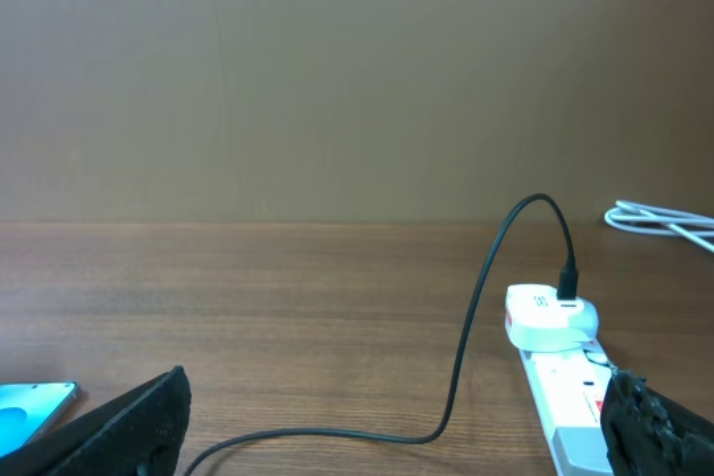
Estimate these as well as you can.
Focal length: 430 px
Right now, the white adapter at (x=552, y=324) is 10 inches from the gripper tips.
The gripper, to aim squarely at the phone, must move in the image down.
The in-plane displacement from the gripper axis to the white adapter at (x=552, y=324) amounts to 5 inches right and 5 inches down.
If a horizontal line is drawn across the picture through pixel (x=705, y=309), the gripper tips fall below it.
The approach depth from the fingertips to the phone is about 6 inches.
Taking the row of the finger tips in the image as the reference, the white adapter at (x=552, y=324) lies above it.
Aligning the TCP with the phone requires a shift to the left.
